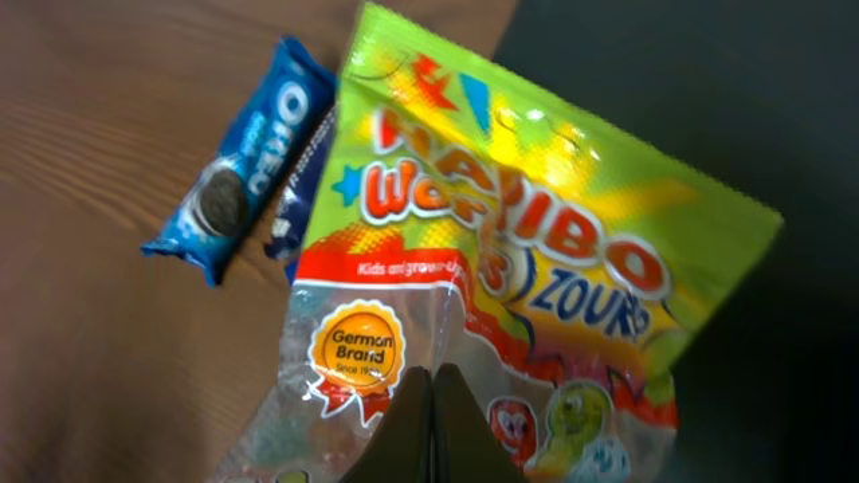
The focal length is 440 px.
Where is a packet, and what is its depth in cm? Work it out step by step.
Pixel: (224, 200)
Edge pixels: (184, 258), (316, 63)
Size in pixels = sqrt((316 - 184)^2 + (258 - 63)^2) = 235 px
Real size ≈ 17.2 cm
Depth = focal length * real size / size in pixels = 440 * 17.2 / 235 = 32.2 cm
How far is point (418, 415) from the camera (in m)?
0.072
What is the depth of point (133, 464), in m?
0.277
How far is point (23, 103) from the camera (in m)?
0.445
